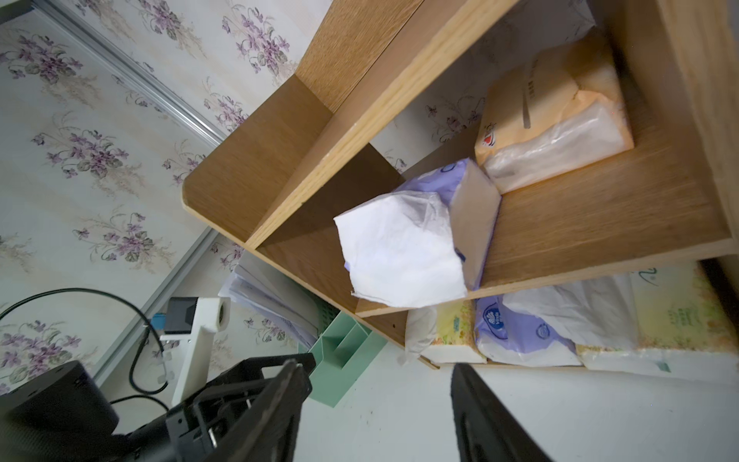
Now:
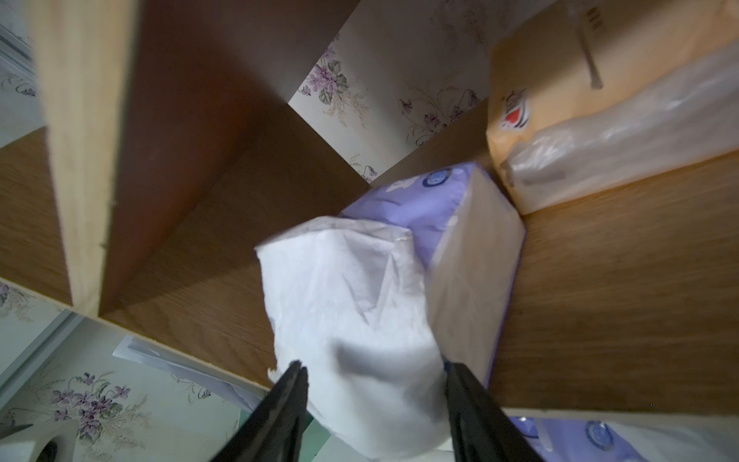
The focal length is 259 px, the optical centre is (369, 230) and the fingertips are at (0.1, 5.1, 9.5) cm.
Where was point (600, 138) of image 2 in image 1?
[525, 155]
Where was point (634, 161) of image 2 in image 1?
[546, 167]
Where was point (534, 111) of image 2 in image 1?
[497, 138]
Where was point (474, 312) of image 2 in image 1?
[473, 233]
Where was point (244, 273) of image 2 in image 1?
[321, 233]
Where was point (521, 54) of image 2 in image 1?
[498, 98]
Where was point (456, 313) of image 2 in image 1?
[463, 230]
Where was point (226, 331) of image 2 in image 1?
[313, 266]
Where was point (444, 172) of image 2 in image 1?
[452, 164]
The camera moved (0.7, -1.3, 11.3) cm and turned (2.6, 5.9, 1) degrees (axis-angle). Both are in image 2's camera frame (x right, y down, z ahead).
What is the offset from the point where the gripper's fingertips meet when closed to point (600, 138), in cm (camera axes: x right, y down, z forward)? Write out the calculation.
In image 1: (525, 155)
Lens distortion: small
Without the rotation = (525, 155) rotated by (-2.6, -5.9, -1) degrees = (488, 169)
Disparity in x = 488 - 600 = -112 px
Pixels from centre = 488 - 369 = 119 px
Depth = (focal length * move right - pixels from centre * move ahead) / disparity = (259 * 0.7 - 119 * 11.3) / (-112) = (181.3 - 1344.7) / (-112) = -1163.4 / (-112) = 10.4 cm
Right of the camera ~ 9.3 cm
Down from the camera ~ -3.4 cm
Offset = (right, down, depth) - fingertips = (9.3, -3.4, 10.4) - (0.1, 5.1, 9.5) = (9.2, -8.5, 0.9) cm
Between the fingers? no
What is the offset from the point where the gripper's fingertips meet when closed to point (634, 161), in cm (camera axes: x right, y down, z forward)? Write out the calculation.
In image 1: (546, 167)
Lens distortion: small
Without the rotation = (546, 167) rotated by (-2.6, -5.9, -1) degrees = (507, 180)
Disparity in x = 507 - 634 = -127 px
Pixels from centre = 507 - 369 = 138 px
Depth = (focal length * move right - pixels from centre * move ahead) / disparity = (259 * 0.7 - 138 * 11.3) / (-127) = (181.3 - 1559.4) / (-127) = -1378.1 / (-127) = 10.9 cm
Right of the camera ~ 11.1 cm
Down from the camera ~ -2.7 cm
Offset = (right, down, depth) - fingertips = (11.1, -2.7, 10.9) - (0.1, 5.1, 9.5) = (11.0, -7.8, 1.4) cm
Between the fingers? no
